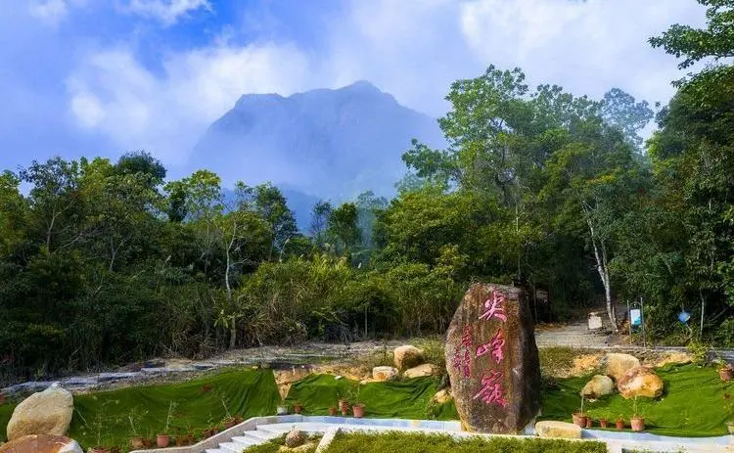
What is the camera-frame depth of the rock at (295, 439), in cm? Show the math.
Edges: (285, 438), (308, 438)
Physical span parallel to the image plane: about 31.7 cm
Apparent span = 308 - 285 = 23 px
Focal length: about 540 px
Distance from the camera = focal length * physical span / apparent span = 540 * 31.7 / 23 = 744.3 cm
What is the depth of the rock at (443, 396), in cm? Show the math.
Edges: (432, 397), (452, 397)
Physical span parallel to the image plane: about 32.8 cm
Apparent span = 452 - 432 = 20 px
Distance from the camera = focal length * physical span / apparent span = 540 * 32.8 / 20 = 885.6 cm
